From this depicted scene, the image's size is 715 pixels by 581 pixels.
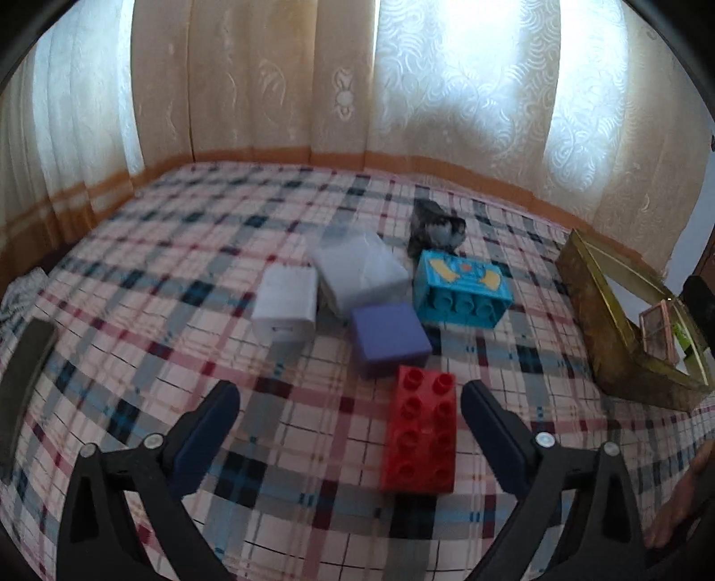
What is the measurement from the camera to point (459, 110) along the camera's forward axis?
0.996 feet

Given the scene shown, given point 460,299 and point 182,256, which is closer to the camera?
point 460,299

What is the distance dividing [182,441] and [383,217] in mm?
271

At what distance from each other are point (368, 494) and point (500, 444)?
0.223 feet

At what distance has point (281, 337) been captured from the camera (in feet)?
0.524

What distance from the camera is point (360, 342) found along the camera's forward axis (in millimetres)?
143

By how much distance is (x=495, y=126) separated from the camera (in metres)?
0.288

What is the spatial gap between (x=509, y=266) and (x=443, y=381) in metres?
0.183

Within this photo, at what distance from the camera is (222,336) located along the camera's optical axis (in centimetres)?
16.0

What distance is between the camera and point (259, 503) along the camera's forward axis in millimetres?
96

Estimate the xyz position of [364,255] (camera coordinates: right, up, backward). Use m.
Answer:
(0.011, 0.035, -0.188)

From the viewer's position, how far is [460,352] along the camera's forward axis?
167 mm

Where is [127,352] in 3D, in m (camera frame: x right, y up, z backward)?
(-0.151, -0.032, -0.139)

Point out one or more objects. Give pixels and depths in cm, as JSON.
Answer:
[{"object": "bed", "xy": [179, 250], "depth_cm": 21.7}]

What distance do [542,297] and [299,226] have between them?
249 mm

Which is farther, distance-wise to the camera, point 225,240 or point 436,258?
point 225,240

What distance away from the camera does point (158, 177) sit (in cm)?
38.4

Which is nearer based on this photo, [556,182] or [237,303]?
[237,303]
